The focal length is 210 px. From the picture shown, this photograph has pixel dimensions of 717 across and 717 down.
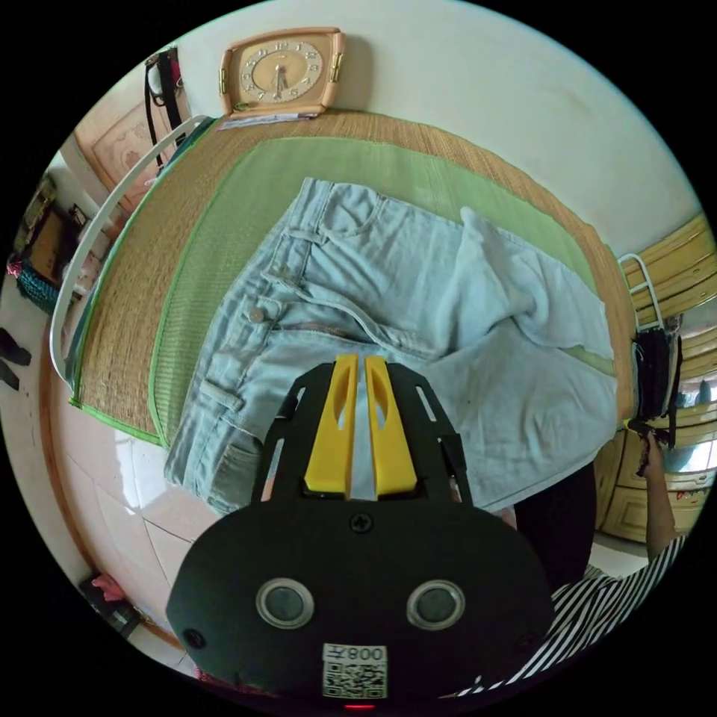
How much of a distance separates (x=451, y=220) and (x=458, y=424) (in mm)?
441

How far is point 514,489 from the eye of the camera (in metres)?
0.310

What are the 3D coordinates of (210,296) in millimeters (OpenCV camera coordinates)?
(-254, -116, 290)

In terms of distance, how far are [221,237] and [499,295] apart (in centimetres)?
57.5

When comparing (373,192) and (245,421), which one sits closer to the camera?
(245,421)

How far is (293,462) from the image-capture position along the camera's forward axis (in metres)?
0.066

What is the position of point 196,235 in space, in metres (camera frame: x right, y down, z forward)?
(-0.344, -0.270, 0.302)

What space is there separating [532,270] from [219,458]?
30.04 inches

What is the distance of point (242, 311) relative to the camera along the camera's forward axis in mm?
281

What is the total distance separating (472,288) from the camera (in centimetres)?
35.5

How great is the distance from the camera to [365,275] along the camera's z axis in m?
0.322

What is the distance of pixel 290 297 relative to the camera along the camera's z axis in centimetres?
29.4

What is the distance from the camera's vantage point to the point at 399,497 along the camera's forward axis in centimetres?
6.1

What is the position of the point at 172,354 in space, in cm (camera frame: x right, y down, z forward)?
(-31.5, -1.8, 26.5)

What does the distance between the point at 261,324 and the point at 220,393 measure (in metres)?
0.115

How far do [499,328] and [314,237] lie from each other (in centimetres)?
37.0

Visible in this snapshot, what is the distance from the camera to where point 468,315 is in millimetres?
315

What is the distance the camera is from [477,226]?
38.9 centimetres

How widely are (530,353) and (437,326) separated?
25.6 centimetres
